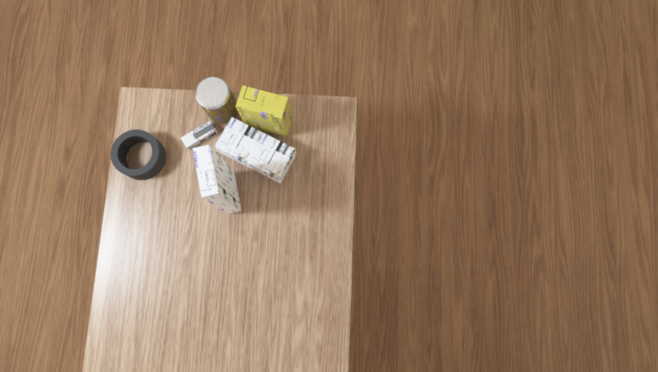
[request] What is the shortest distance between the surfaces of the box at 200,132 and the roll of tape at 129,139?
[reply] 1.8 inches
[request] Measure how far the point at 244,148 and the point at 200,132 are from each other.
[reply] 4.8 inches
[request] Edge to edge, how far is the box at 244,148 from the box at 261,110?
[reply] 0.3 inches
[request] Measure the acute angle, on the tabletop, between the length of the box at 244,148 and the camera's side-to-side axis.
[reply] 27°
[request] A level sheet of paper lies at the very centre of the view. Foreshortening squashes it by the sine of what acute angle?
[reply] 79°
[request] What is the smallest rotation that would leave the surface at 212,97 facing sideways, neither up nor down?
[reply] 90°
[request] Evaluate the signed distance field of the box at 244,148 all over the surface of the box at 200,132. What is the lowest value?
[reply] 1.1 inches
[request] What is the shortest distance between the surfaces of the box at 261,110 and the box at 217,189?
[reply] 4.5 inches
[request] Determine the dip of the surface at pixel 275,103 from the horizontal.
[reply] 0°
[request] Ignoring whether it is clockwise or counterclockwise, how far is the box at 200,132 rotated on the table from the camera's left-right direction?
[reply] 33°
